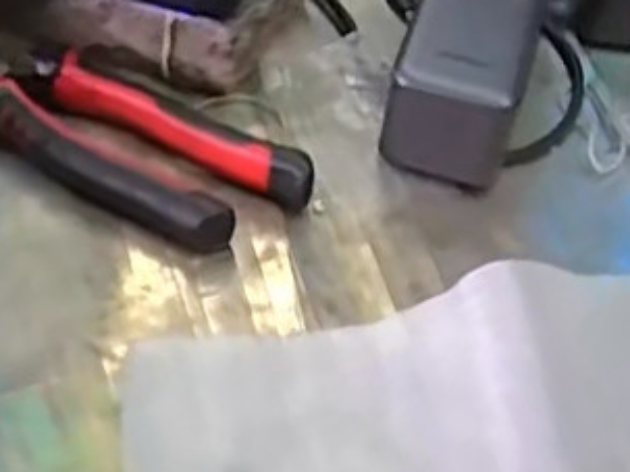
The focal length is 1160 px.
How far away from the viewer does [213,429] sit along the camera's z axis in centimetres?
40.9

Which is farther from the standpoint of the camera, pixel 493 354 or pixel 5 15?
pixel 5 15

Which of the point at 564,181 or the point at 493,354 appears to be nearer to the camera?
the point at 493,354

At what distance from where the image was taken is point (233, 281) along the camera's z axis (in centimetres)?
45.8

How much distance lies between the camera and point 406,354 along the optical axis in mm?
427

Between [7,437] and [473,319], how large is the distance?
0.571 feet

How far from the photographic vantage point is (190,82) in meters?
0.523

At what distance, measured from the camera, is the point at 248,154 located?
47.9 centimetres

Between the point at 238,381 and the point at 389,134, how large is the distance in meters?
0.137

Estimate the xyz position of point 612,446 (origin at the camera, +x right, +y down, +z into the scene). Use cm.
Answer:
(10.5, 7.4, 40.7)

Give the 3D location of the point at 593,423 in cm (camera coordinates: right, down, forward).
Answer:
(9.9, 6.7, 41.0)

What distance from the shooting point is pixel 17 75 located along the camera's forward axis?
50.3 cm

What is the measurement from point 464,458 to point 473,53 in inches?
6.77

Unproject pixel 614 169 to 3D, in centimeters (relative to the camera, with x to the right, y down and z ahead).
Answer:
(13.2, -2.9, 51.8)

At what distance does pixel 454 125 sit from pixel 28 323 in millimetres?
190

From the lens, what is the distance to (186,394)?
1.365ft

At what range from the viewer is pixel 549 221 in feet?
1.646

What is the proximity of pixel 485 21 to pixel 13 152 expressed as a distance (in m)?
0.206

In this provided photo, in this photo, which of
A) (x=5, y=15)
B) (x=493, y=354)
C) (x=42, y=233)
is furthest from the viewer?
(x=5, y=15)

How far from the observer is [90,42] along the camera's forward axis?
0.529 meters

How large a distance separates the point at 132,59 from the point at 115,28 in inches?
0.61

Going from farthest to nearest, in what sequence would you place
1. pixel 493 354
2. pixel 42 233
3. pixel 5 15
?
pixel 5 15 > pixel 42 233 > pixel 493 354
